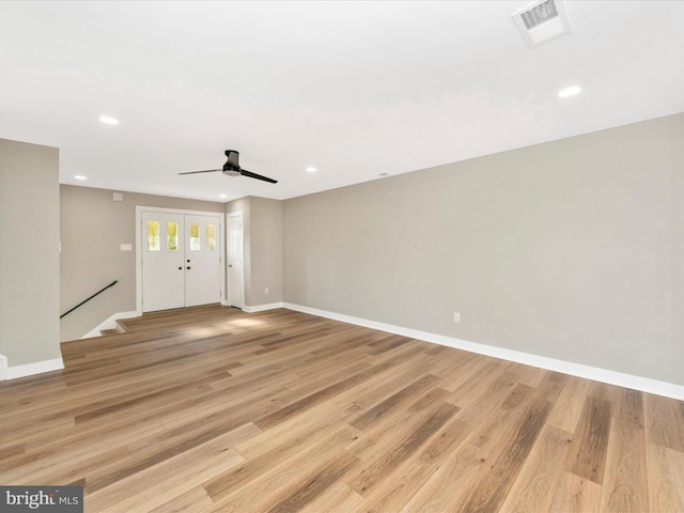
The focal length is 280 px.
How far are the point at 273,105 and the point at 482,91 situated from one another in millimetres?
1757

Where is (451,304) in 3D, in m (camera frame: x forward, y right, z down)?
(4.11, 1.61, 0.70)

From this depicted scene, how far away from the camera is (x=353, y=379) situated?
304cm

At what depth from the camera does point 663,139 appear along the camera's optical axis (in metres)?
2.70

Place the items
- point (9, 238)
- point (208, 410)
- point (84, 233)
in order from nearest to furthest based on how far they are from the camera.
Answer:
point (208, 410)
point (9, 238)
point (84, 233)

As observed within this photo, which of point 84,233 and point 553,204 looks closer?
point 553,204

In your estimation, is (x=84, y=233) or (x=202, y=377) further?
(x=84, y=233)

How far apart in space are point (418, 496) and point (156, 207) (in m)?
7.00

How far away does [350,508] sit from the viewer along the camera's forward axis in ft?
4.89

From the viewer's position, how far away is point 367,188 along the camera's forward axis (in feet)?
17.0

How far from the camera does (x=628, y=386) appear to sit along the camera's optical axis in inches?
112

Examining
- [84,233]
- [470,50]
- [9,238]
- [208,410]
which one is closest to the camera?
[470,50]

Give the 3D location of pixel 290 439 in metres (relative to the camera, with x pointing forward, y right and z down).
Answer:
(2.05, -0.38, 1.35)

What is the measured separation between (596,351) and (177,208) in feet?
25.6

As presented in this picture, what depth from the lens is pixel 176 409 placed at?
245 cm

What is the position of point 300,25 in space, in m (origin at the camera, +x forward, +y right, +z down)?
(1.59, -0.23, -1.31)

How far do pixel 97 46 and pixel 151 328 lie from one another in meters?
4.61

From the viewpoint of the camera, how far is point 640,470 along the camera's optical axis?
5.82ft

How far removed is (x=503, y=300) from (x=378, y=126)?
2.69m

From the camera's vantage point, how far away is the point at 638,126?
111 inches

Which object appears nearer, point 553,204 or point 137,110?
point 137,110

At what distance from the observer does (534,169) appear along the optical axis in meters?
3.40

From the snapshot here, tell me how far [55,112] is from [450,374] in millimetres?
4706
